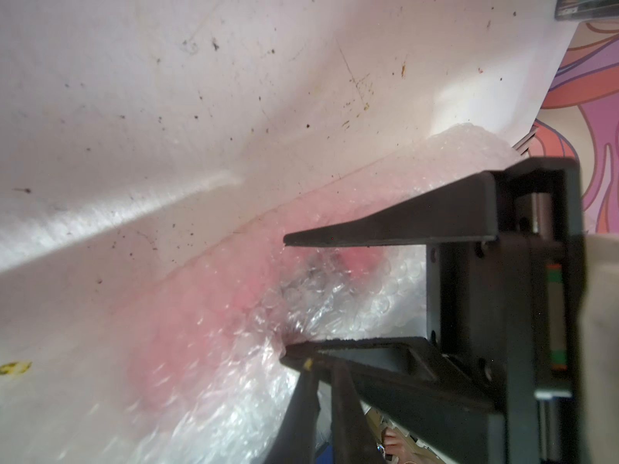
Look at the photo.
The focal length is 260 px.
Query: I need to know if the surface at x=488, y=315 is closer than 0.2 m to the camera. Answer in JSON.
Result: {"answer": true}
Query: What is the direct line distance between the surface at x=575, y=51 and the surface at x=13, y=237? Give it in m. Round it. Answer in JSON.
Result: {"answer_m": 0.69}
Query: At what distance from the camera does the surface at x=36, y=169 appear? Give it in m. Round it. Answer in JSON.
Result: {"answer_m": 0.08}
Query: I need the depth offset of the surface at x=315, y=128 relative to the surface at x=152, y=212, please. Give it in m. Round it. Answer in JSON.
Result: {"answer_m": 0.03}
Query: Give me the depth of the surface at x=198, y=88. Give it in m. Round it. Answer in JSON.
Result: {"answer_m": 0.10}
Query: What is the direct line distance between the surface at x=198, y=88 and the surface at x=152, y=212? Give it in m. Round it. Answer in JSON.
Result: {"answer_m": 0.05}
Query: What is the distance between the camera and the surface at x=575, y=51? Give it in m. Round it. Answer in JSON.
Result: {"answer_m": 0.41}
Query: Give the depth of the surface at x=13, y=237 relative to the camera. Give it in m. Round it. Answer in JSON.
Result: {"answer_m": 0.09}
